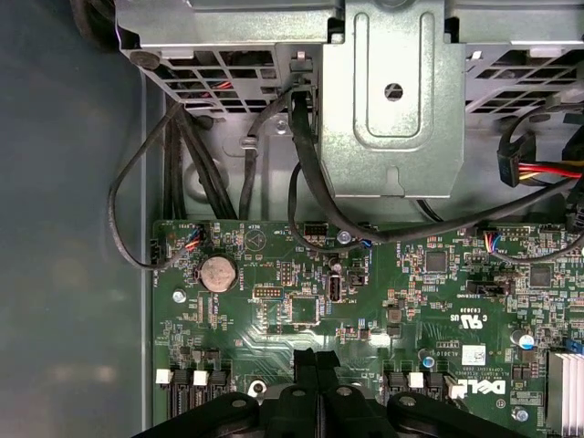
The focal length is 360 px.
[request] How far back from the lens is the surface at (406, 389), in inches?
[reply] 7.6 inches
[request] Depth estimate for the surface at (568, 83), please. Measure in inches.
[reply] 6.2 inches
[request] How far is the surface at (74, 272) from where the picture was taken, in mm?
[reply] 143 millimetres
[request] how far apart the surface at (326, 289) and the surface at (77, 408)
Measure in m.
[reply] 0.128 metres
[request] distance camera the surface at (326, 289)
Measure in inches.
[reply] 8.1 inches
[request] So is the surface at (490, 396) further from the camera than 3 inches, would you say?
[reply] Yes
